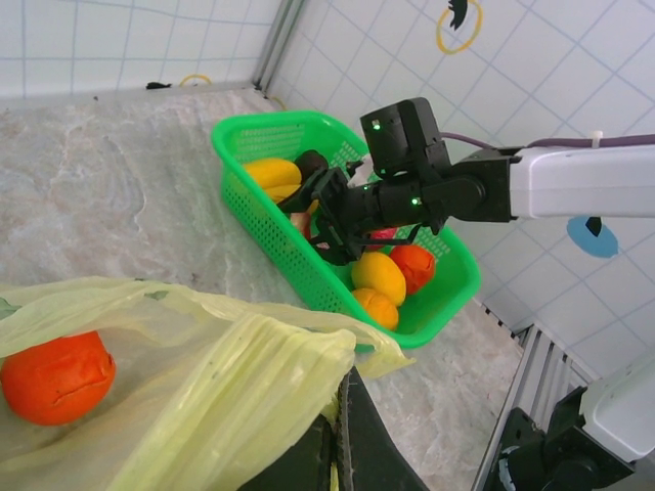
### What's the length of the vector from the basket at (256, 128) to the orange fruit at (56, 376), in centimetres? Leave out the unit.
38.9

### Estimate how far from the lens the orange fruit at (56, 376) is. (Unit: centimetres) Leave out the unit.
28.2

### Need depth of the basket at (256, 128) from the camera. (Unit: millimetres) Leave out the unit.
558

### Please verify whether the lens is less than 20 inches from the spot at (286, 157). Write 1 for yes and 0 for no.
0

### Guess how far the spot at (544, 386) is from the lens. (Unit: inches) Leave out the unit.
24.9

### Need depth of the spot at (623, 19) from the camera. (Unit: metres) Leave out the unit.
0.521

